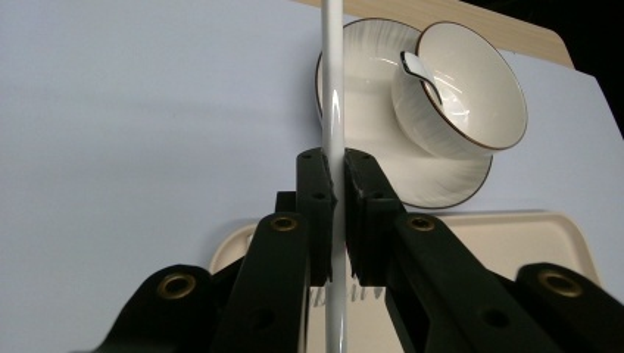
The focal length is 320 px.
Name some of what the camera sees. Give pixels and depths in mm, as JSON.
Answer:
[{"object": "chopstick", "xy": [333, 88], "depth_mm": 103}]

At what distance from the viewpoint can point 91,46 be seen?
0.699ft

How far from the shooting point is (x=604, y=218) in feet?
1.260

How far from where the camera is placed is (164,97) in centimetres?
22.2

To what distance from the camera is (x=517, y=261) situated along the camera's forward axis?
304 millimetres

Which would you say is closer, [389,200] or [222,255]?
[389,200]

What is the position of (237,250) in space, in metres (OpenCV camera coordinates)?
(-0.047, 0.049, 0.207)

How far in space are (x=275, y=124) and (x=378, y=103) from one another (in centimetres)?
10.2

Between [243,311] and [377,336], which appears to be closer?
[243,311]

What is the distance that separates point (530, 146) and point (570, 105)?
0.135 meters

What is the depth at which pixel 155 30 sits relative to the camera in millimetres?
235

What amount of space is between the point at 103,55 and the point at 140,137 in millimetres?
64

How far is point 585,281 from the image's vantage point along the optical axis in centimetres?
5.9

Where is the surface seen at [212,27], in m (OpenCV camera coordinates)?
(-0.080, -0.122, 0.260)

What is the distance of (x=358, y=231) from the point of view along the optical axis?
0.269ft

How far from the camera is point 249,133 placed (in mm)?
239

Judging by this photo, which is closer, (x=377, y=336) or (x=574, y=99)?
(x=377, y=336)

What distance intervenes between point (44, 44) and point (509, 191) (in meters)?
0.413
